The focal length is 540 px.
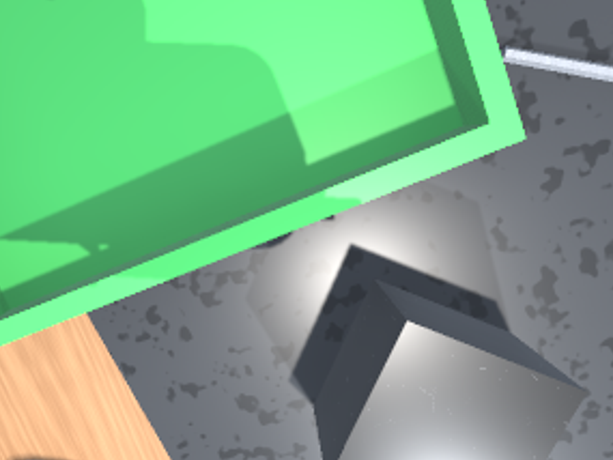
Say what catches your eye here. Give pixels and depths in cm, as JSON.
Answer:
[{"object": "block", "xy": [439, 413], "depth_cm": 14.6}, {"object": "tray", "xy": [125, 52], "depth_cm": 16.5}]

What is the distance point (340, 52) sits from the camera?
0.560 ft

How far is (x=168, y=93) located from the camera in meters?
0.168

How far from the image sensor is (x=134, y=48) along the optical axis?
0.165 metres

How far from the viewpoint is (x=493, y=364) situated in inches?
5.71

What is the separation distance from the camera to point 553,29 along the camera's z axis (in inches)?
6.99

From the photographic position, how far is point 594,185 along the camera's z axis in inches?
7.33

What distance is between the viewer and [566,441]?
0.656 feet

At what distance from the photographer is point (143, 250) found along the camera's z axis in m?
0.175
